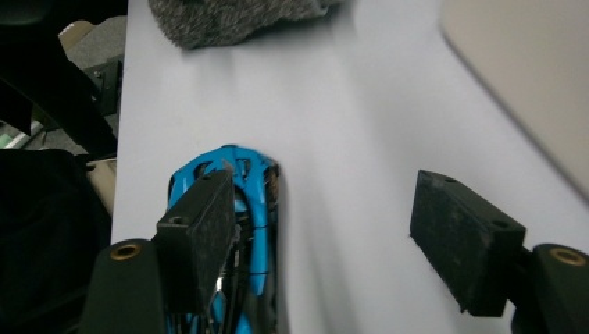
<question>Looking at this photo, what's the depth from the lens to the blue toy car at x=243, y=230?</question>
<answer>That's 16.8 cm.</answer>
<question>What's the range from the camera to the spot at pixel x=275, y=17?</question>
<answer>Somewhere near 23.6 cm.</answer>
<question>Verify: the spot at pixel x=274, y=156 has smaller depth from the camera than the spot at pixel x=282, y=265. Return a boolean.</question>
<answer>False</answer>
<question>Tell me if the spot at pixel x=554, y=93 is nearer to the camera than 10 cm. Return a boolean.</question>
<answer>False</answer>
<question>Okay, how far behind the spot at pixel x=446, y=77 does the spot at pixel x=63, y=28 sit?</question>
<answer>Roughly 11.3 cm.</answer>
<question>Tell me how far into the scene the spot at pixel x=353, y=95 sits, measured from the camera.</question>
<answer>I'd estimate 23.0 cm.</answer>
